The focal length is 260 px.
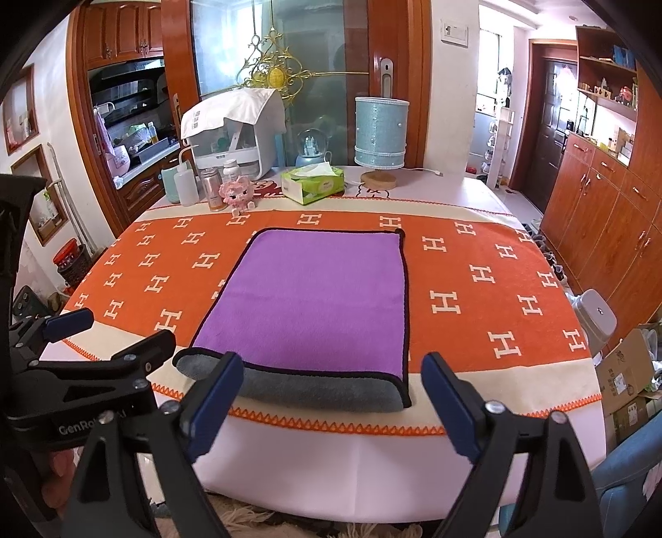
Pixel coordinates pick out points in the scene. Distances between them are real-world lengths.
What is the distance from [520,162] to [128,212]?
3.901 metres

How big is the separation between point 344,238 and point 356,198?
188 millimetres

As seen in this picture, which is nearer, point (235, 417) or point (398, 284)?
point (235, 417)

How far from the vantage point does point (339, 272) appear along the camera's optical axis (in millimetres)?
409

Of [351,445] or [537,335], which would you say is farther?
[537,335]

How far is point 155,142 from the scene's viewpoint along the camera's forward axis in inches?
53.47

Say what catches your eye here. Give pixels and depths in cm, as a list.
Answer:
- tissue box (313, 184): 56.1 cm

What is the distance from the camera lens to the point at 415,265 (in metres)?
0.424

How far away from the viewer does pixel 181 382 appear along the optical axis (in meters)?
0.280

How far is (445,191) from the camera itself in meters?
0.645

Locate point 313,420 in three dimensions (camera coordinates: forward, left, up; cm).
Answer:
(25.3, 2.1, -15.1)

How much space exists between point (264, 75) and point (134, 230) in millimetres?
651

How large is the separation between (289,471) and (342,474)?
0.184 feet

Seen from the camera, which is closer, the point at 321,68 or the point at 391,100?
the point at 391,100

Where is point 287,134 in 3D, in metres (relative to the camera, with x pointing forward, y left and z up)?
(0.767, 0.155, 0.527)

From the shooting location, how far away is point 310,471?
8.30 inches

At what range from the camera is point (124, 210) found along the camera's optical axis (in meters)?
1.136

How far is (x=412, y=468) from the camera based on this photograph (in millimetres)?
206
